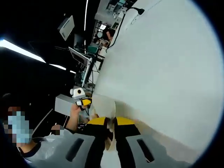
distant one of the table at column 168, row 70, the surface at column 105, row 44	The surface at column 105, row 44.
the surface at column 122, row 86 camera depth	18.6 cm.
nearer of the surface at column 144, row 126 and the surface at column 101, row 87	The surface at column 144, row 126.
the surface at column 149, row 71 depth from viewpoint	11.3 cm.
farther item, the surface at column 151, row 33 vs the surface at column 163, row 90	The surface at column 151, row 33.
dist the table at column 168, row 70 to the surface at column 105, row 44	248.7 cm.
